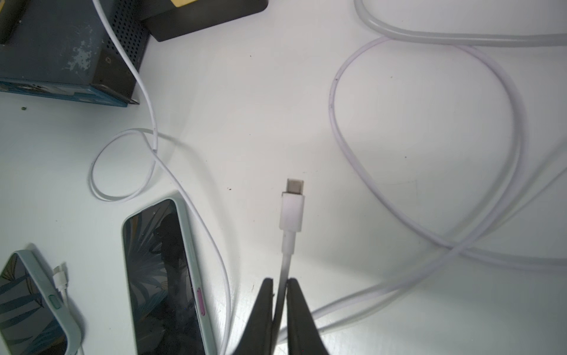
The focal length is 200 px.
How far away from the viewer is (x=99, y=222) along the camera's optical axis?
233 millimetres

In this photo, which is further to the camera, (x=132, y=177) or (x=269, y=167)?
(x=132, y=177)

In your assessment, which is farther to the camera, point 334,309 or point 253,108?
point 253,108

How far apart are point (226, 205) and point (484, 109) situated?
0.23 metres

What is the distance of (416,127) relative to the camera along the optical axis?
6.49 inches

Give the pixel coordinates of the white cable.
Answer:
[285,265]

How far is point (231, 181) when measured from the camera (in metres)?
0.20

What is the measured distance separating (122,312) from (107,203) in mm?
113

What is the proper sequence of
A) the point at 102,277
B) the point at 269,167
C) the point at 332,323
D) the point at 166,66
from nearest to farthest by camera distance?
1. the point at 332,323
2. the point at 269,167
3. the point at 102,277
4. the point at 166,66

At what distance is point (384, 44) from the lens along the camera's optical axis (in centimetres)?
18.6

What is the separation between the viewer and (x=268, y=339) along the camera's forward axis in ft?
0.21

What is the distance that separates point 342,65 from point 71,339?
370 mm

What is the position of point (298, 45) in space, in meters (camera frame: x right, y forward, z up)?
(0.021, 0.211, 0.128)

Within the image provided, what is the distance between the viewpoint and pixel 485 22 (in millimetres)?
167

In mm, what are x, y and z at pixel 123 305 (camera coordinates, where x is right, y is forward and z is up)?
(-159, 204, -125)

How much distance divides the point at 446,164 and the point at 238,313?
0.20 m

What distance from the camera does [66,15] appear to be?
0.819 feet

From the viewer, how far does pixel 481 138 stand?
5.97 inches
